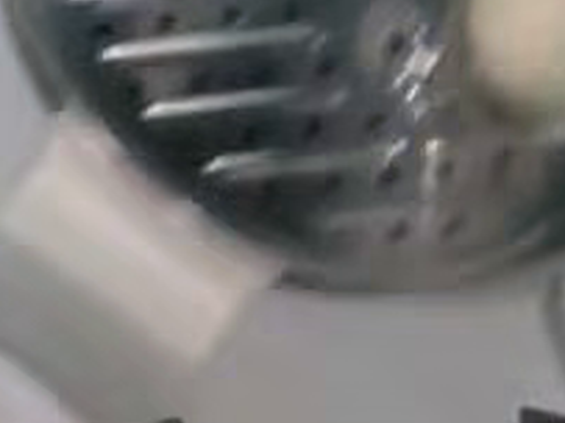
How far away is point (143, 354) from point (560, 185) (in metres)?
0.236

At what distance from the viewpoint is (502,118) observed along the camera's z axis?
0.368 metres

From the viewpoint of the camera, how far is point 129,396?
18.84 inches

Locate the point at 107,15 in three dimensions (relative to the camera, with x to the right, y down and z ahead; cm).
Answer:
(-6.5, -7.3, 35.0)

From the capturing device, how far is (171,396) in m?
0.482

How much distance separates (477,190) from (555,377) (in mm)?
200

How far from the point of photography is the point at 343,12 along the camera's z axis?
0.369m

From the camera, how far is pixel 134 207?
294 millimetres

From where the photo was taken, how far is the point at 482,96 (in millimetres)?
369

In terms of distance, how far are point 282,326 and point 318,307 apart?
0.074 feet

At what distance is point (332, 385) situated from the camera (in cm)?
49.5

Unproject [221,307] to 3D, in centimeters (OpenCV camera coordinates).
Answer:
(-1.9, 3.1, 30.0)

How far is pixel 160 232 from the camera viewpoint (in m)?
0.295

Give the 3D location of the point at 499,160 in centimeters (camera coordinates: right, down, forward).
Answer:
(8.7, -2.0, 36.5)

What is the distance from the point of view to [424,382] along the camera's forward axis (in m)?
0.502
